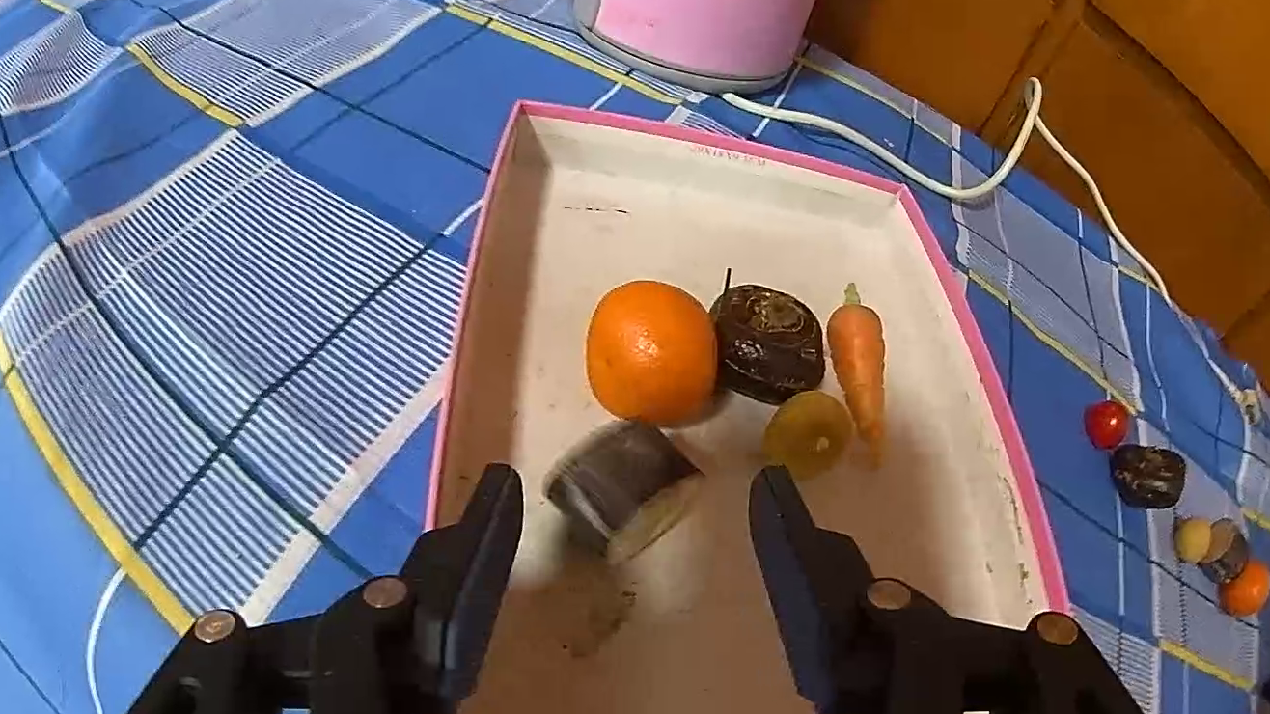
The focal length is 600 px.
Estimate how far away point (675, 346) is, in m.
0.158
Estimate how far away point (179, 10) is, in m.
0.296
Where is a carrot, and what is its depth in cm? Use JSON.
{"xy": [855, 335], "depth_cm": 20.4}
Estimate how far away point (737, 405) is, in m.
0.194
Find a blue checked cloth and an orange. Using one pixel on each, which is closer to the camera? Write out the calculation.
Blue checked cloth: pixel (184, 213), depth ≈ 19.2 cm
Orange: pixel (650, 348), depth ≈ 15.8 cm
Compare the depths: 15.8 < 19.2
Answer: orange
